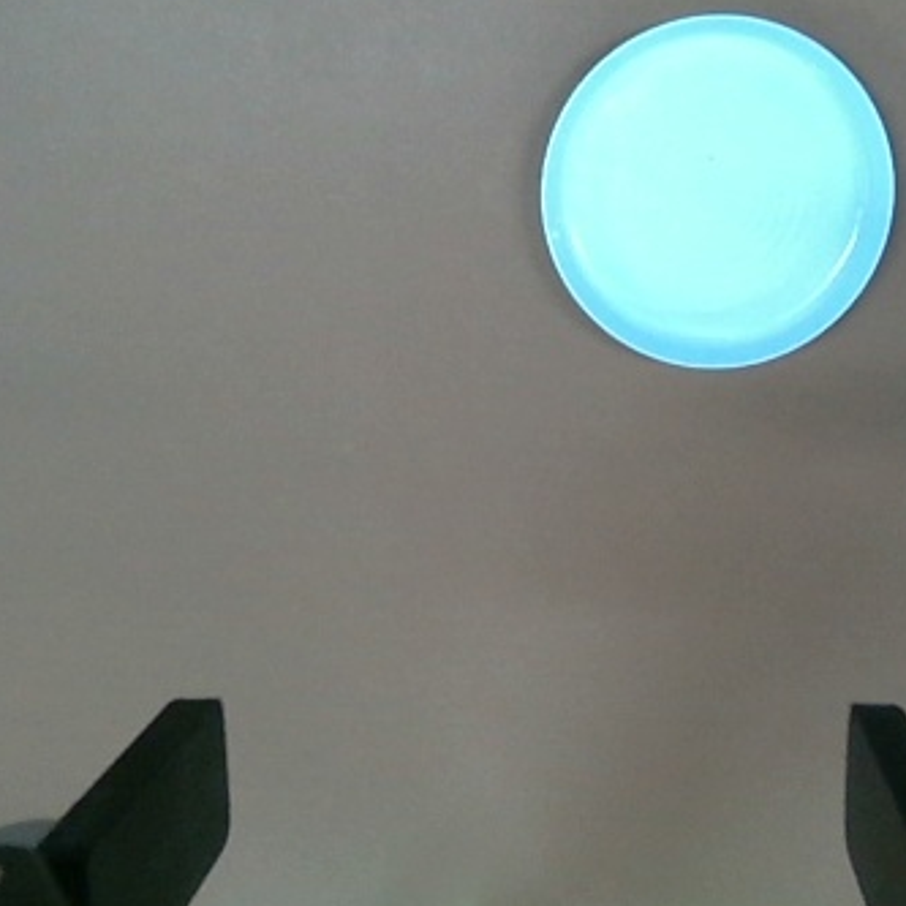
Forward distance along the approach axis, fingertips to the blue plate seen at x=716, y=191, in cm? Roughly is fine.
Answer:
approx. 42 cm
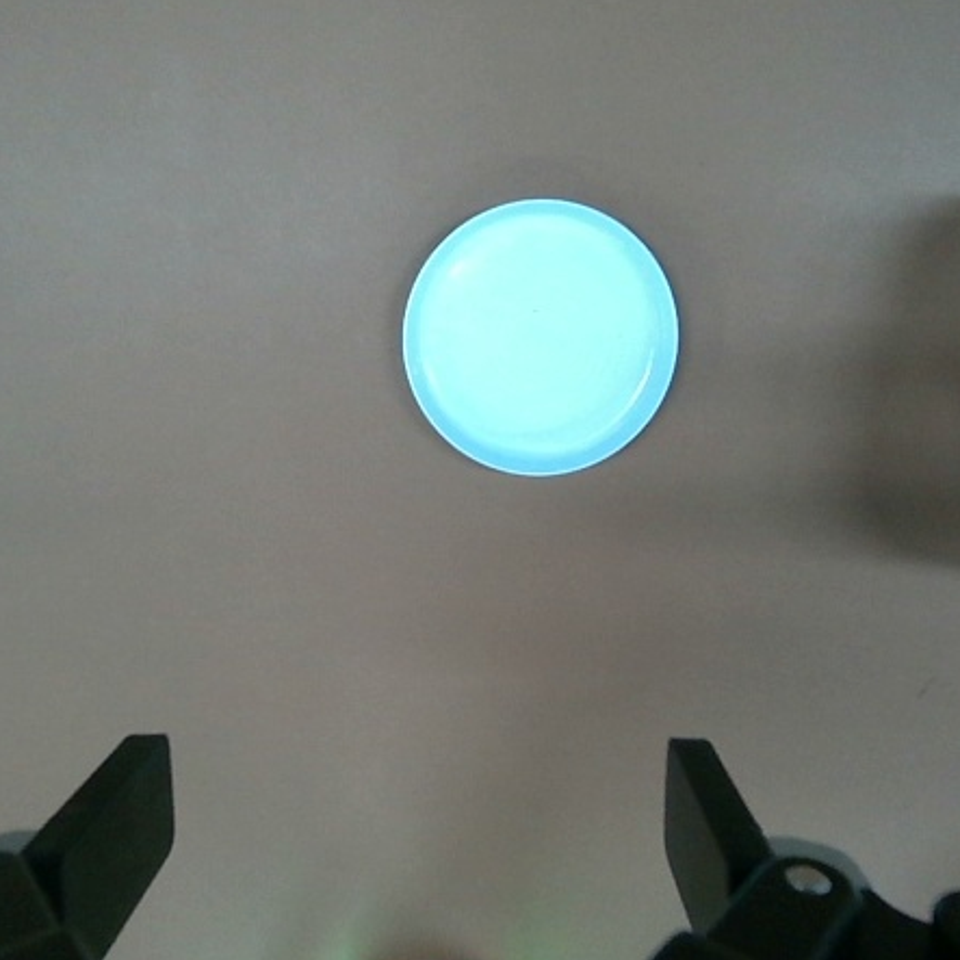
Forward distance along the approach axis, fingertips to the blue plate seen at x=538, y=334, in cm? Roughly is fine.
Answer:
approx. 43 cm
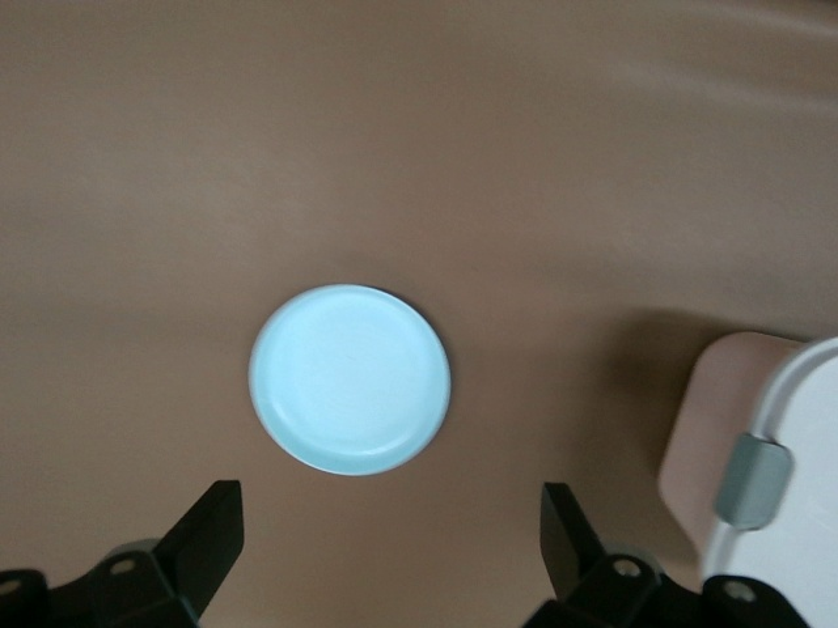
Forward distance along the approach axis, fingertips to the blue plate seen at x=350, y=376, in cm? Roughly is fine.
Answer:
approx. 33 cm
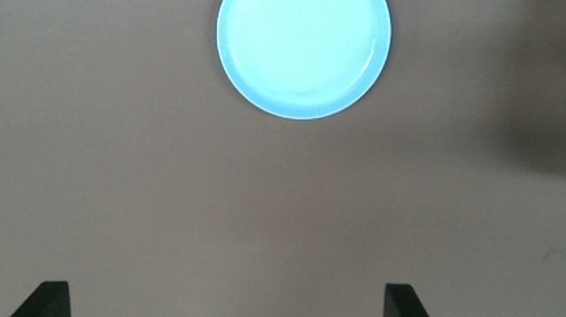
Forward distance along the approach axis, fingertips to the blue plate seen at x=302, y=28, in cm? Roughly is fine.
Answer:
approx. 43 cm
